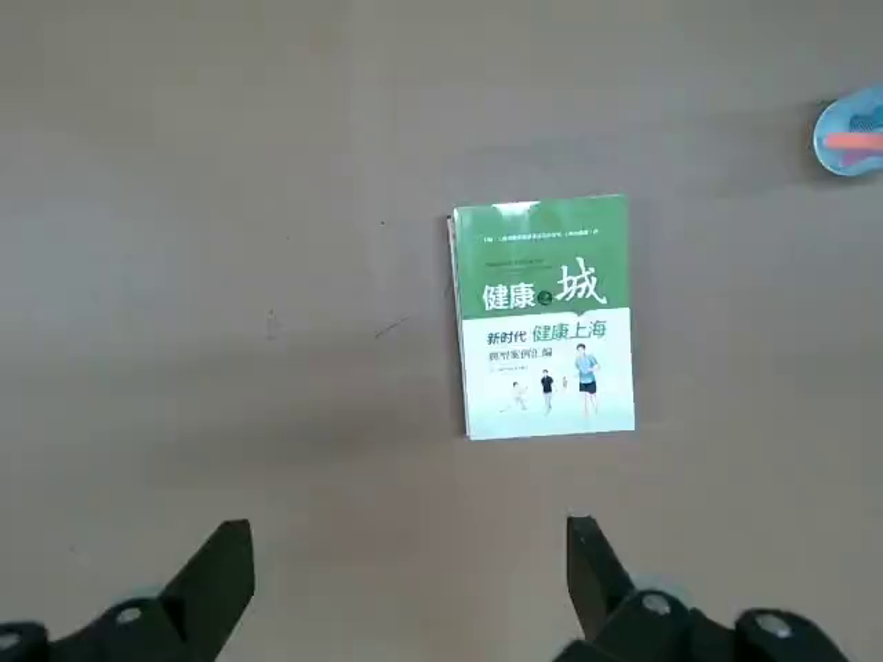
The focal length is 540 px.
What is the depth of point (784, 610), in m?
0.627
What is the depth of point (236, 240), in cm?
57.4
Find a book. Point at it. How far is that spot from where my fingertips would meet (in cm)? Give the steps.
Where the fingertips would meet: pixel (414, 520), depth ≈ 15.6 cm
Book: pixel (541, 268), depth ≈ 53.7 cm
Forward = object depth - fingertip depth = 53.7 - 15.6 = 38.1 cm
Right of the fingertips ≈ 10.7 cm
Down from the fingertips ≈ -12.0 cm
Distance = √(forward² + right² + down²) = √(38.1² + 10.7² + (-12.0)²) = 41.4 cm
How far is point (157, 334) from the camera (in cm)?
58.5
